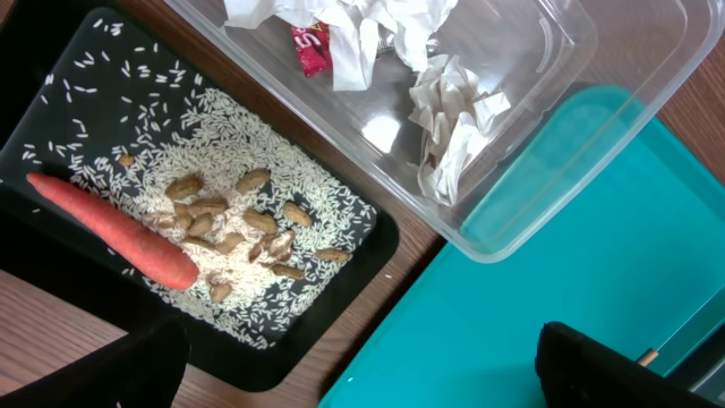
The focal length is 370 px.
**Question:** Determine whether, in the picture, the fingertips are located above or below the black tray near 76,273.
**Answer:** The fingertips appear below the black tray near 76,273 in the picture.

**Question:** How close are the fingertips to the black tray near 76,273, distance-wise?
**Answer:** The black tray near 76,273 sits 27.8 cm from the gripper's fingertips.

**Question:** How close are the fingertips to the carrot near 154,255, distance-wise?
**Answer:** The carrot near 154,255 sits 23.1 cm from the gripper's fingertips.

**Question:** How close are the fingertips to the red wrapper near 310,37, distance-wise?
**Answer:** The red wrapper near 310,37 sits 19.0 cm from the gripper's fingertips.

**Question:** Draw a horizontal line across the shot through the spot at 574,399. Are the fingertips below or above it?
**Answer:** In the shot, the fingertips are above the spot at 574,399.

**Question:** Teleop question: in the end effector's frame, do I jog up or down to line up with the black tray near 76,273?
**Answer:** For pointing at the black tray near 76,273, the required vertical shift in the end effector's frame is down.

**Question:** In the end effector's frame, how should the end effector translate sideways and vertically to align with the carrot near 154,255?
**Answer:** To line the gripper up with the carrot near 154,255 in its own frame, it should move 15.3 cm to the left and 8.0 cm down.

